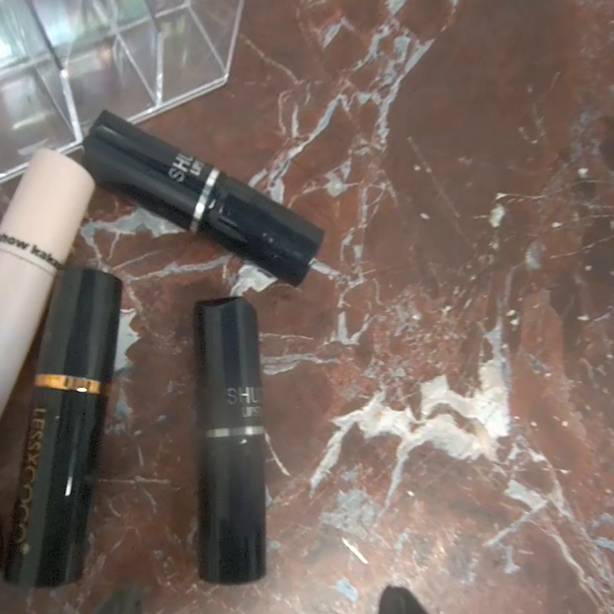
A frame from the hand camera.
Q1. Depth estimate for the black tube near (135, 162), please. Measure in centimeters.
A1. Roughly 13.1 cm from the viewpoint.

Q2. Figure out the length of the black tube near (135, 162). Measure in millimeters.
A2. It comes to about 76 mm.

